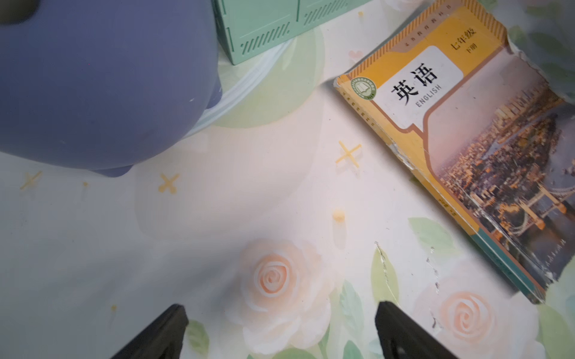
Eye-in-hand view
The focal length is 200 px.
In terms of distance to the camera, which is greater: point (92, 262) or the book at (466, 140)?
Answer:
book at (466, 140)
how far apart point (92, 262) and the book at (466, 140)
[mm] Number only.
Answer:
370
Distance from camera to point (193, 264) minus distance to point (105, 138): what is it in mm? Number only.
Answer:
57
Distance of point (65, 81) from the lens in mm? Number only.
Answer:
89
Find the distance between point (232, 16) and the camera. [mm] Number only.
Answer:
176
I'm trying to tell which is farther from the camera, point (289, 74) or point (253, 205).
Answer:
point (289, 74)
